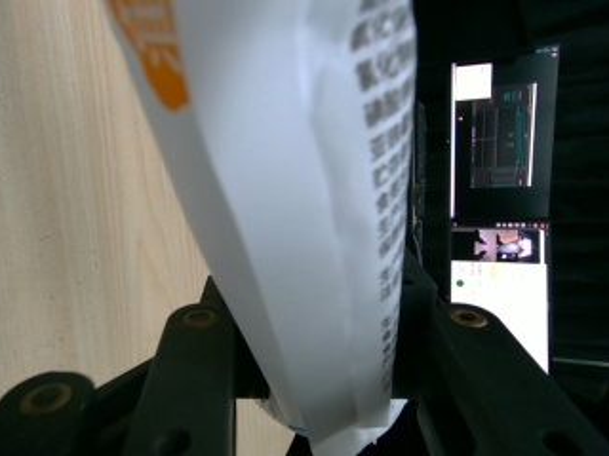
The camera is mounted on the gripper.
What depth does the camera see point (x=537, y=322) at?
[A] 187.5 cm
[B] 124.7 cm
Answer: [A]
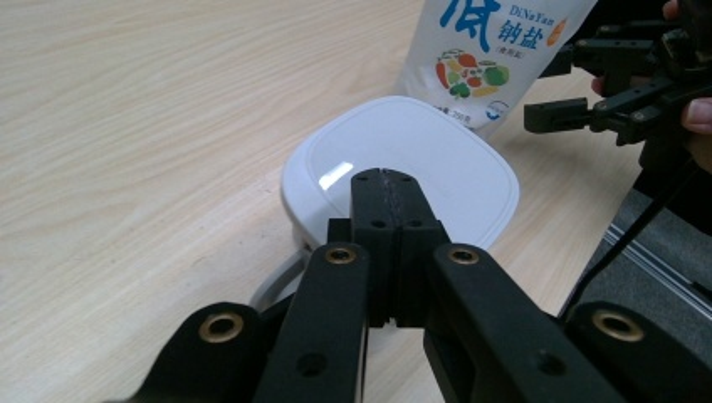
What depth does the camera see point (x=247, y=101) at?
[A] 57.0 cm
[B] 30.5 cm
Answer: [B]
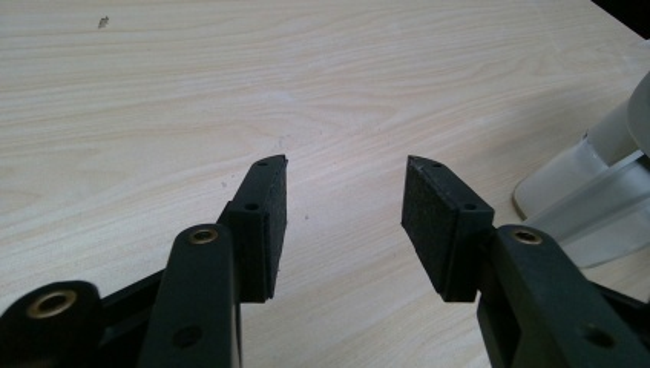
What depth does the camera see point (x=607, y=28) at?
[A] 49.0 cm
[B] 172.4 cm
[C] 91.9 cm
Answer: [A]
